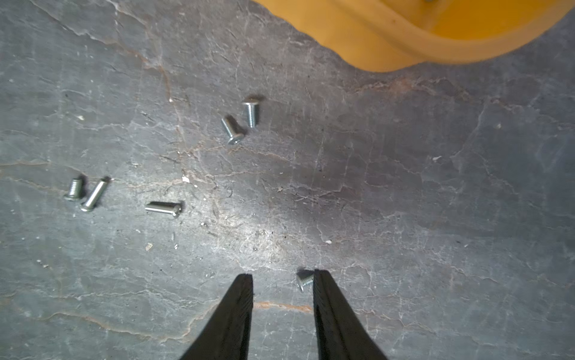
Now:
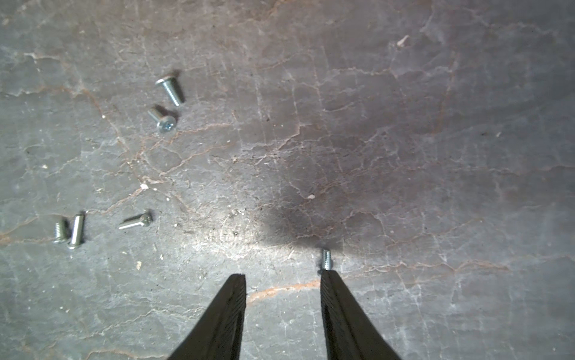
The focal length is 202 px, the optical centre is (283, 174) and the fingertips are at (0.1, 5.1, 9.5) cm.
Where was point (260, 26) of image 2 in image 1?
[345, 97]
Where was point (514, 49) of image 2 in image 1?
[496, 195]
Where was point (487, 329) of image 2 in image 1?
out of view
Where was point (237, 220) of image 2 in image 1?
[261, 238]
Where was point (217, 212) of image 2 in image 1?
[246, 226]
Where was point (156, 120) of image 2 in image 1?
[227, 130]
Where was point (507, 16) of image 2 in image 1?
[501, 173]
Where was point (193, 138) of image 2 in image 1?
[251, 157]
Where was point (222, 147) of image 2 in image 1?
[273, 175]
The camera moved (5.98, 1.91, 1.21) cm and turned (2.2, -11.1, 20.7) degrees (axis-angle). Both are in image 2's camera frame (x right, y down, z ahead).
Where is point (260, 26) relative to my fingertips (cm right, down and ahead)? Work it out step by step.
Match in image 1: (345, 97)
Lens distortion: small
With the camera's turn undone = (345, 97) rotated by (-2.2, 11.1, -20.7) degrees = (356, 76)
Parallax in x = 356 - 260 = 96 px
Pixels from centre = 356 - 283 = 73 px
Depth = (focal length · move right - pixels from centre · move ahead) / parallax = (202 · 5.98 - 73 · 1.21) / 96 = (1207.96 - 88.33) / 96 = 1119.63 / 96 = 11.7 cm
Right of the camera ≈ -1.3 cm
Down from the camera ≈ -8.0 cm
Offset = (right, down, depth) - fingertips = (-1.3, -8.0, 11.7) - (0.1, 5.1, 9.5) = (-1.4, -13.1, 2.2) cm
Between the fingers? no
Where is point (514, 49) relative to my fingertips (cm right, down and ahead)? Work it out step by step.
Match in image 1: (496, 195)
Lens distortion: small
With the camera's turn undone = (496, 195) rotated by (-2.2, 11.1, -20.7) degrees = (593, 103)
Parallax in x = 593 - 514 = 79 px
Pixels from centre = 593 - 283 = 310 px
Depth = (focal length · move right - pixels from centre · move ahead) / parallax = (202 · 5.98 - 310 · 1.21) / 79 = (1207.96 - 375.1) / 79 = 832.86 / 79 = 10.5 cm
Right of the camera ≈ 12.2 cm
Down from the camera ≈ -6.0 cm
Offset = (right, down, depth) - fingertips = (12.2, -6.0, 10.5) - (0.1, 5.1, 9.5) = (12.1, -11.1, 1.0) cm
Between the fingers? no
